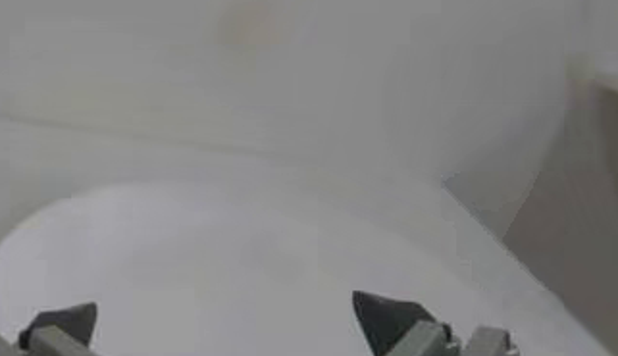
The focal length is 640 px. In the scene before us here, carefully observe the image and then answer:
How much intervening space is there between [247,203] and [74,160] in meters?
0.197

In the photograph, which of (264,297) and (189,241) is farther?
(189,241)

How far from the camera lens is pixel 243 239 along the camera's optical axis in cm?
49.2

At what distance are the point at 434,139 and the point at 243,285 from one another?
1.305 ft

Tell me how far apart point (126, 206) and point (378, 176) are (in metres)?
0.361

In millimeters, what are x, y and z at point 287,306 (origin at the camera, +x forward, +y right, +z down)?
(426, -16, 85)

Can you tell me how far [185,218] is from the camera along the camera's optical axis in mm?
489

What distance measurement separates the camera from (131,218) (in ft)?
1.522

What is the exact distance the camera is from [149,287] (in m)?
0.404

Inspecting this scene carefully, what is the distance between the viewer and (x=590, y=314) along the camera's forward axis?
0.882m

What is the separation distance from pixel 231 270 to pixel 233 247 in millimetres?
31

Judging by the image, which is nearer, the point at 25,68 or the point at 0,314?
the point at 0,314

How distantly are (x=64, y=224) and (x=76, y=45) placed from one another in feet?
1.009

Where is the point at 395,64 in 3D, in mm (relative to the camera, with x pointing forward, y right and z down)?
(728, 92, -126)

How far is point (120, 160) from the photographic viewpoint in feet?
2.046

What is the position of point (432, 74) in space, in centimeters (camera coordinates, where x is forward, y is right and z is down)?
(73.9, 13.3, -11.6)

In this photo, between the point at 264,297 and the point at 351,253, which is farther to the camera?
the point at 351,253

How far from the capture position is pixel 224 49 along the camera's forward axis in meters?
0.688

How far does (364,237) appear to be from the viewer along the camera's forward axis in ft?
1.687

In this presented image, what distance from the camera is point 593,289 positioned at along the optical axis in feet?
2.844

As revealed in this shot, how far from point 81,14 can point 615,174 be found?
0.643 metres

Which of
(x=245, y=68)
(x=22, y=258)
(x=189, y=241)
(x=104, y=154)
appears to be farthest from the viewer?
(x=245, y=68)

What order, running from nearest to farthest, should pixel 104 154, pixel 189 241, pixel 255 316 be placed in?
pixel 255 316
pixel 189 241
pixel 104 154
